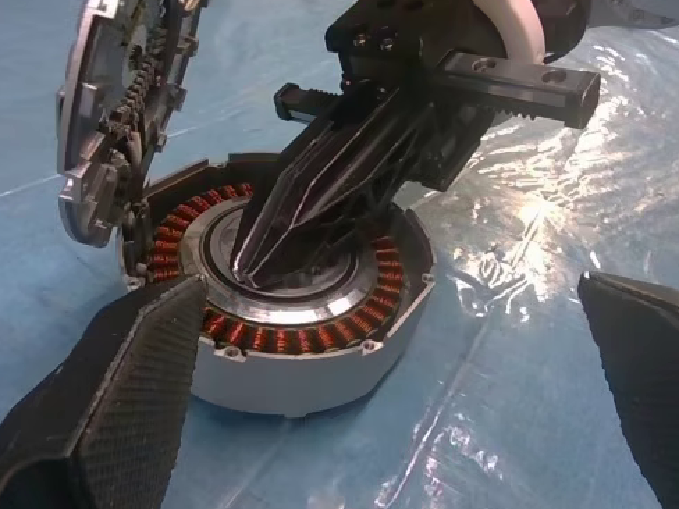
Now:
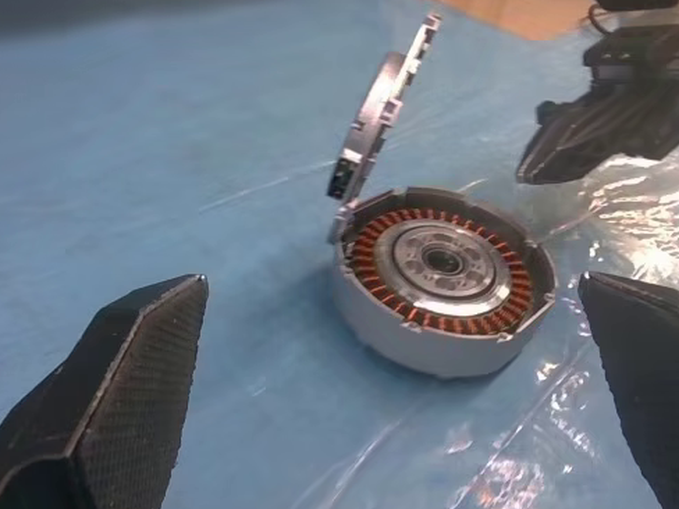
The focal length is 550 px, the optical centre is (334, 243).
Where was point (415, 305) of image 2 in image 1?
[242, 317]
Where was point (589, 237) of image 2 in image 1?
[469, 196]
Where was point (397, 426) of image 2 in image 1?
[230, 506]
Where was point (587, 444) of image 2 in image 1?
[504, 471]
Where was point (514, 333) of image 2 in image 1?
[384, 337]
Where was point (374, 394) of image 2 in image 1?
[195, 460]
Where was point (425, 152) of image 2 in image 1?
[266, 120]
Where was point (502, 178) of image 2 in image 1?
hidden
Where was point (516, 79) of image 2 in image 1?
hidden
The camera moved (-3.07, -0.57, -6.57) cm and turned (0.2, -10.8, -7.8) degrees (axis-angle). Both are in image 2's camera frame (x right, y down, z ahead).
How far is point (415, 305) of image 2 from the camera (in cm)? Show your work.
In image 1: (242, 317)
Lens distortion: small
With the camera's turn undone = (242, 317) rotated by (-0.2, 10.8, 7.8) degrees = (337, 312)
Disparity in x = 337 - 415 = -78 px
Pixels from centre = 337 - 334 = 3 px
Depth = (focal length * move right - pixels from centre * move ahead) / disparity = (550 * (-3.07) - 3 * (-6.57)) / (-78) = (-1688.5 - (-19.71)) / (-78) = -1668.79 / (-78) = 21.4 cm
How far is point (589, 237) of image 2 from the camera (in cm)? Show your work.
In image 1: (469, 196)
Lens distortion: small
With the camera's turn undone = (469, 196) rotated by (-0.2, 10.8, 7.8) degrees = (591, 222)
Disparity in y = 222 - 237 = -15 px
Pixels from centre = 222 - 243 = -21 px
Depth = (focal length * move down - pixels from centre * move ahead) / disparity = (550 * (-0.57) - (-21) * (-6.57)) / (-15) = (-313.5 - 137.97) / (-15) = -451.47 / (-15) = 30.1 cm
